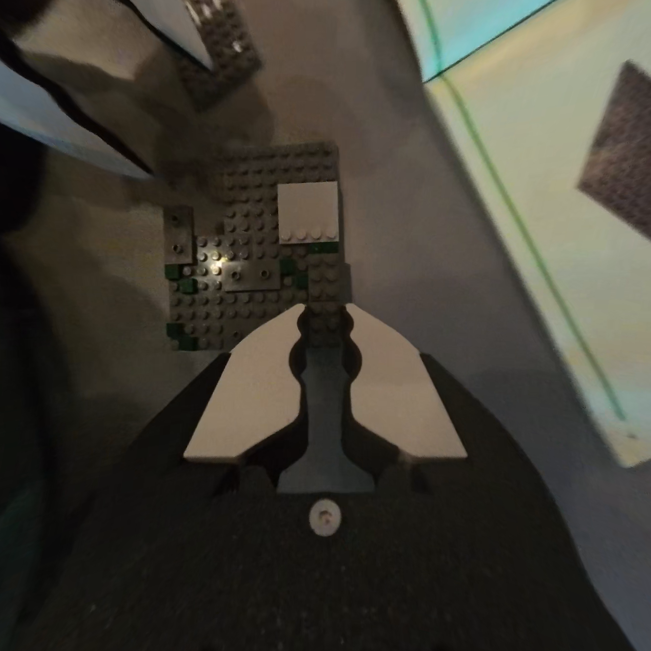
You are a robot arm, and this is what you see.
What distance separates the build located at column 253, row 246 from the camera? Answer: The range from the camera to the build located at column 253, row 246 is 0.149 m.
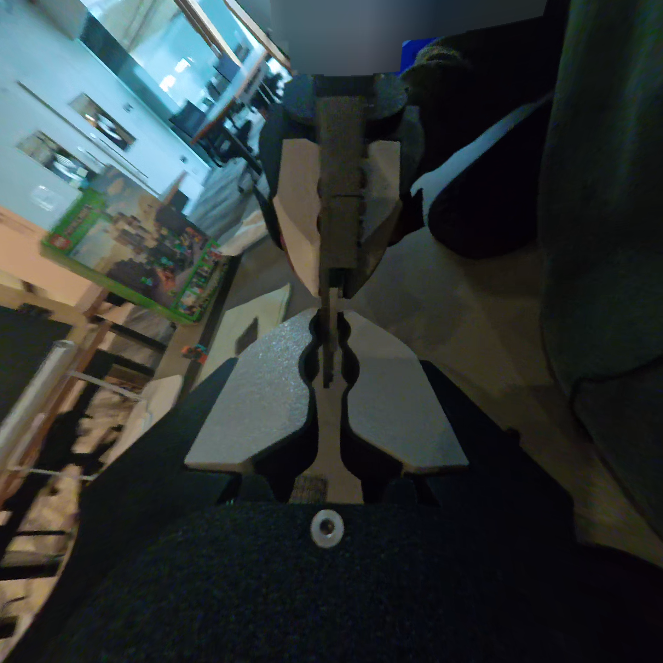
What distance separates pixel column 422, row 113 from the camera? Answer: The range from the camera to pixel column 422, row 113 is 0.226 m.
